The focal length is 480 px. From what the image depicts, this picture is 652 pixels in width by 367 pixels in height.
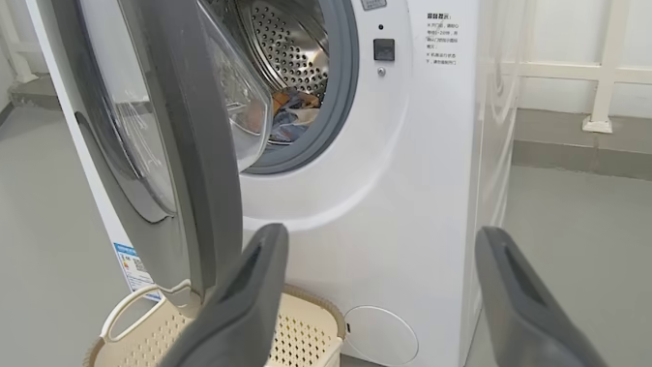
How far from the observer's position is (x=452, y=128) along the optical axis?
436mm

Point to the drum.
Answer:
(289, 37)

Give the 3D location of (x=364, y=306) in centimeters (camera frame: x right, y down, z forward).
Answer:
(4.9, 15.2, 59.6)

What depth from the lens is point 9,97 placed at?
1646 millimetres

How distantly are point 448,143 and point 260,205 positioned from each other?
10.68 inches

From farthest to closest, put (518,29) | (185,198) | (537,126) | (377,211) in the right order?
(537,126) → (518,29) → (377,211) → (185,198)

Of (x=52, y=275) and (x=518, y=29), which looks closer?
(x=518, y=29)

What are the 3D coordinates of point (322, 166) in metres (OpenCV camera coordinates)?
(-0.002, -0.020, 0.546)

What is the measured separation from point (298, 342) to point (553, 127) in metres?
0.865

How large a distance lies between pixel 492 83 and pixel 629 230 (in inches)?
23.51

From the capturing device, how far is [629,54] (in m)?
1.027

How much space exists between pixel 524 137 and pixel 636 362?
617 millimetres

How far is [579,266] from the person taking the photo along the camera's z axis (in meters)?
0.800

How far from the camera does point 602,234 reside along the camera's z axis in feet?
2.852

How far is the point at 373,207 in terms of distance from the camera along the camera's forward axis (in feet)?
1.705

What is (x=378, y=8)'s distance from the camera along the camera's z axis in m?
0.430

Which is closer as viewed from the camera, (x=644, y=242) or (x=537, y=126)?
(x=644, y=242)

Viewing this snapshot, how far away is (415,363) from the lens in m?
0.601
